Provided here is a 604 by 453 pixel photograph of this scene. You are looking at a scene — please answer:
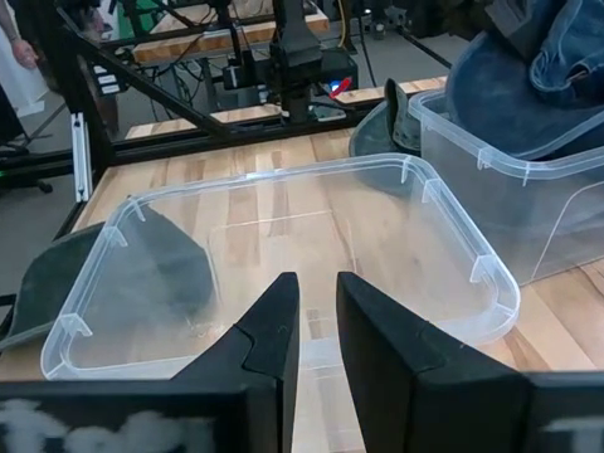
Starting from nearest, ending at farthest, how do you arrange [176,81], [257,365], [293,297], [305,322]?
[257,365] < [293,297] < [305,322] < [176,81]

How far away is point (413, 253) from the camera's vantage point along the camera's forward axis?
366 millimetres

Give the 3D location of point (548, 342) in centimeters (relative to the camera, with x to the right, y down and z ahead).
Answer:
(20.7, 9.8, 35.1)

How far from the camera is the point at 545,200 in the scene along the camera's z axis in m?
0.331

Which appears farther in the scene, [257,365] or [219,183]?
[219,183]

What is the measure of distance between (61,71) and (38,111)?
354.5 cm

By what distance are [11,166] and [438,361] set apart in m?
0.885

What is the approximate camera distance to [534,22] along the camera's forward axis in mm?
354

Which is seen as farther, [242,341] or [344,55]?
[344,55]

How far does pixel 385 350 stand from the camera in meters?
0.075

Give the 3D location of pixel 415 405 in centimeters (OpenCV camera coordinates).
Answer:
(1.8, 2.8, 6.4)

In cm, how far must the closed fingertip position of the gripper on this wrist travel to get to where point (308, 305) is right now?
30.8

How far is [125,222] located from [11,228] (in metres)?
2.405

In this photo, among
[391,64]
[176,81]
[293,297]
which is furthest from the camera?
[391,64]

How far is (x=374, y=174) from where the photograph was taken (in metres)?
0.343

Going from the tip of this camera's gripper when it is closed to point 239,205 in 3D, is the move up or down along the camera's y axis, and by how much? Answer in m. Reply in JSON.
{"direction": "up", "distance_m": 0.036}

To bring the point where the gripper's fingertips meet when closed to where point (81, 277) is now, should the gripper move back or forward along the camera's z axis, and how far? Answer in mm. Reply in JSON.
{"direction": "forward", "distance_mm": 147}

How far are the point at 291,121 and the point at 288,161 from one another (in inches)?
4.51

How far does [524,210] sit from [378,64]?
11.580 ft

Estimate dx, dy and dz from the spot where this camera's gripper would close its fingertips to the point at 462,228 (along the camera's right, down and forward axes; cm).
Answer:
(9.3, -1.7, 14.9)

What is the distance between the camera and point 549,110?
0.391m

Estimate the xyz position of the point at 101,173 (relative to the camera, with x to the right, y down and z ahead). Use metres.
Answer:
(-0.357, -0.095, 0.712)

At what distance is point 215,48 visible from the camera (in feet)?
5.187

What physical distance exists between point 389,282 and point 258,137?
1.359 ft

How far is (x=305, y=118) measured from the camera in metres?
0.739

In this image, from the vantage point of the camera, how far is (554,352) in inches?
13.50
